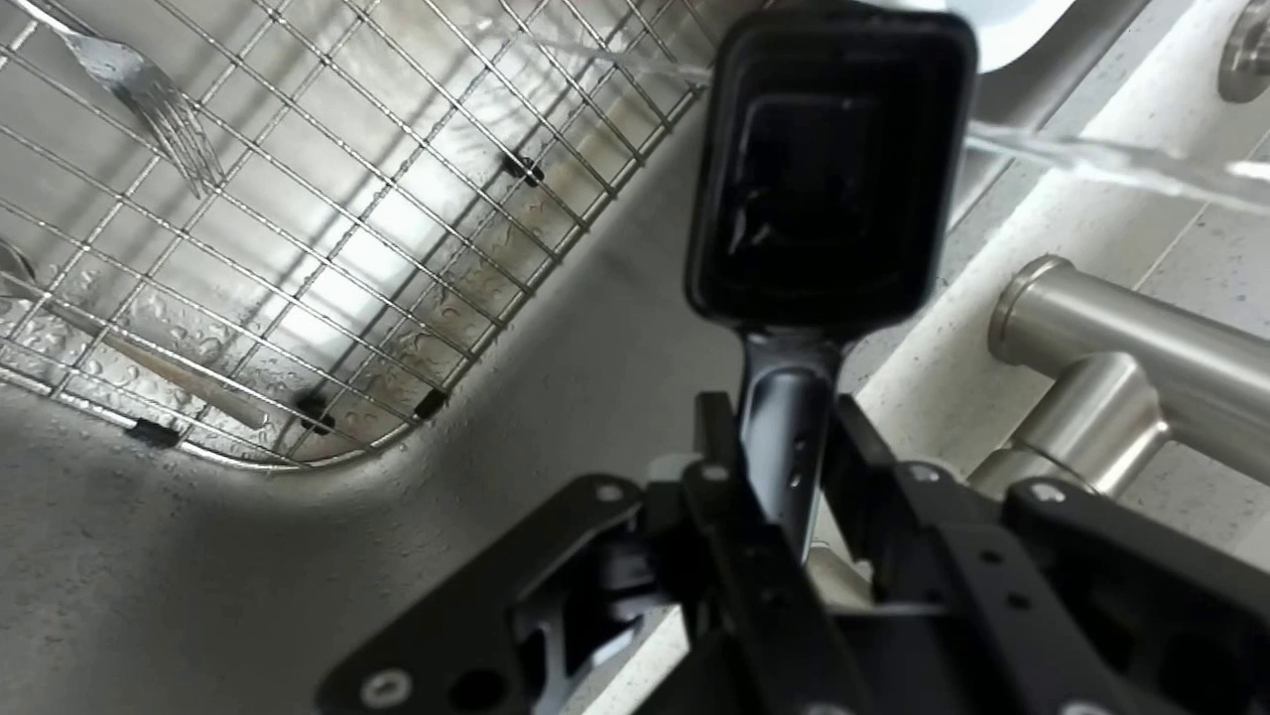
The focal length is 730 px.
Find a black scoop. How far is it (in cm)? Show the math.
Location: (829, 180)
Opposite edges: (690, 248), (927, 293)
Size in the image = √((927 - 690)² + (293 - 248)²) = 241 px
Real size ≈ 4.6 cm
Depth = focal length · real size / size in the image = 730 · 4.6 / 241 = 13.9 cm
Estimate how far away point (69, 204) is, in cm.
32.9
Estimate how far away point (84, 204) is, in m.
0.33
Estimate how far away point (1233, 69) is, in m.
0.33
